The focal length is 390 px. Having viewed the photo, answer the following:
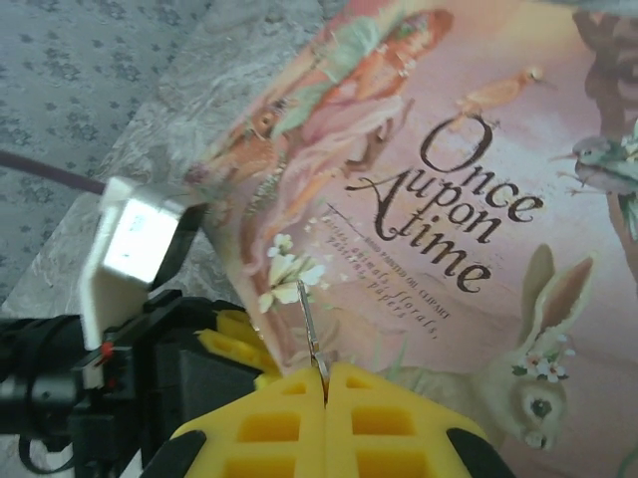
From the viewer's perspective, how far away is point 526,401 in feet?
0.34

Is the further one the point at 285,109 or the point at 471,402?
the point at 285,109

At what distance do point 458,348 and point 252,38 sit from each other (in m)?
0.47

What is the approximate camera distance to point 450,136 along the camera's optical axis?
153mm

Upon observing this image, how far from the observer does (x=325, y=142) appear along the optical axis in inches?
7.46

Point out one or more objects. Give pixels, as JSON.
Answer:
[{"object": "key", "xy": [310, 323]}]

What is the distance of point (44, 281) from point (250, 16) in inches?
17.08

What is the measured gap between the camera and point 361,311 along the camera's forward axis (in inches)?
5.52

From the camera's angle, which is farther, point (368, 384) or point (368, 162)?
point (368, 162)

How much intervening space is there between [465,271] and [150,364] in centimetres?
13.7

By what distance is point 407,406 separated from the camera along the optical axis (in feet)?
0.23

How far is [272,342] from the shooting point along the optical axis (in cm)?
15.5

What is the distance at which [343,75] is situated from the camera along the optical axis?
0.20m

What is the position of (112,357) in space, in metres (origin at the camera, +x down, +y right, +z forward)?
(0.049, -0.086, 0.159)

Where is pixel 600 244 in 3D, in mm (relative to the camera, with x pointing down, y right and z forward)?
(1, 79, 109)

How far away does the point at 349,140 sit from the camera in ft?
0.59

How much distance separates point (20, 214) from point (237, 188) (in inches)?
20.91
